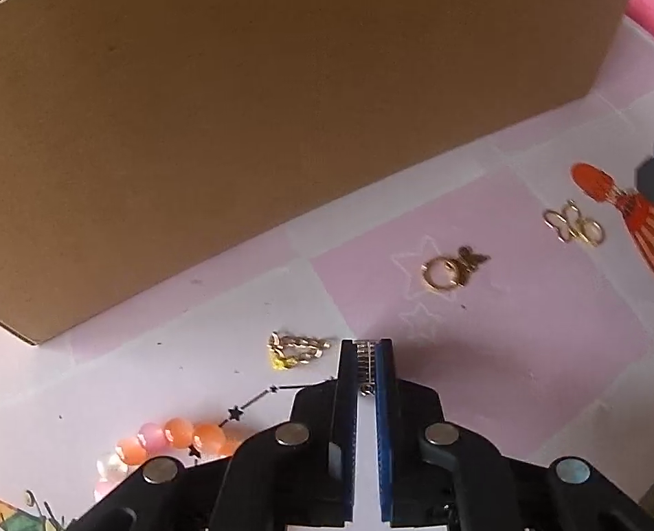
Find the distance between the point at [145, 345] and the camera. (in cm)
13.6 centimeters
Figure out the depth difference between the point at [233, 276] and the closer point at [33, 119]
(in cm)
7.5 centimeters
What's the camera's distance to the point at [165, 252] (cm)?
13.5 centimeters
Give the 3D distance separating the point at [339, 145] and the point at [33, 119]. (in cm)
9.3 centimeters
